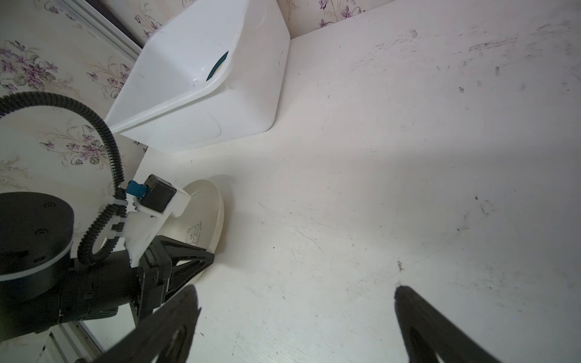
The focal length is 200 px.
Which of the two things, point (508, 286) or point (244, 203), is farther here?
point (244, 203)

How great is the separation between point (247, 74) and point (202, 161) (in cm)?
24.6

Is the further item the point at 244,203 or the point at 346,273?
the point at 244,203

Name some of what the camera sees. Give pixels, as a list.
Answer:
- plate [207,213]

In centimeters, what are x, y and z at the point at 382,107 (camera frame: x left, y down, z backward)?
(-13.5, -10.1, -30.4)

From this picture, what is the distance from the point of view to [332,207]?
11.19 inches

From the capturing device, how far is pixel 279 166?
0.360m

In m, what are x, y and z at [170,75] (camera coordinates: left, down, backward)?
(0.373, -0.298, -0.623)

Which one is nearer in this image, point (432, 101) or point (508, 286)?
point (508, 286)

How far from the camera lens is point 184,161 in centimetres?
52.7

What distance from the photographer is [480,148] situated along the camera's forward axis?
0.227 m

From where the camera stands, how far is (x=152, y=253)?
24.3cm

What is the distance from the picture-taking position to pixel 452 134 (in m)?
0.245

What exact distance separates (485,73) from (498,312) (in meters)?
0.250

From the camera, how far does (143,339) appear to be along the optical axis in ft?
0.213

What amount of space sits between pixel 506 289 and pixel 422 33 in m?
0.335

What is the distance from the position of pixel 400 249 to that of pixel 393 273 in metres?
0.026

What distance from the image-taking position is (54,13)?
0.542m
